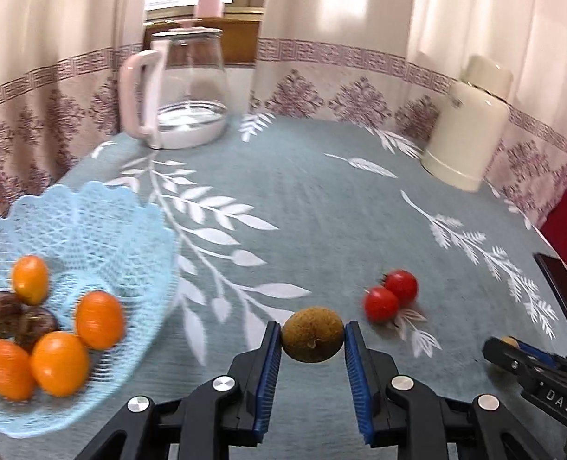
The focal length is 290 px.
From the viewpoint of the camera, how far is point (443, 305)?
220 mm

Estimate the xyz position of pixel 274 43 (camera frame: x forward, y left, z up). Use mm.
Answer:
(477, 27, 369)

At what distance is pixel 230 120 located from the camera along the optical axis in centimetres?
52.2

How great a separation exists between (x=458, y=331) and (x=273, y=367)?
0.614 ft

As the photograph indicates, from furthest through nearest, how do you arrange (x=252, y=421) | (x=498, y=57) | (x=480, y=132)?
(x=498, y=57), (x=480, y=132), (x=252, y=421)

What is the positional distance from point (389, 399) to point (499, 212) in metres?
0.469

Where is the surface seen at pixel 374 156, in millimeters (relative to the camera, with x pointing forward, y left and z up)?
(457, -151, 128)

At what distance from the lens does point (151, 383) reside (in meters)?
0.145

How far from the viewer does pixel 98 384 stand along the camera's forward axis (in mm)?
123

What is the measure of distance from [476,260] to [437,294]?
0.310 feet

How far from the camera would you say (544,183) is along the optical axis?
663mm

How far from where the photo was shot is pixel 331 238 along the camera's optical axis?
277 millimetres

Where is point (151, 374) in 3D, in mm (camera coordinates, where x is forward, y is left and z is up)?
(150, 86, -88)

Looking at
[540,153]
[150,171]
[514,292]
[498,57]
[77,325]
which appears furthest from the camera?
[540,153]

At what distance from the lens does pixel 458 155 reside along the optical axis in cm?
41.0

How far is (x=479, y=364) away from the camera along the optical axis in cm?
17.0

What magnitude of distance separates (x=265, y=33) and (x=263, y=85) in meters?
0.116

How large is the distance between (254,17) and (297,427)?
714 millimetres

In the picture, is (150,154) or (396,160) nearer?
(150,154)

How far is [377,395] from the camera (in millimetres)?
66

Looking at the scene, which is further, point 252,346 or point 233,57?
point 233,57

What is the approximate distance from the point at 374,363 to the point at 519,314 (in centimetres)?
25.6

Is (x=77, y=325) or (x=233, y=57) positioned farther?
(x=233, y=57)
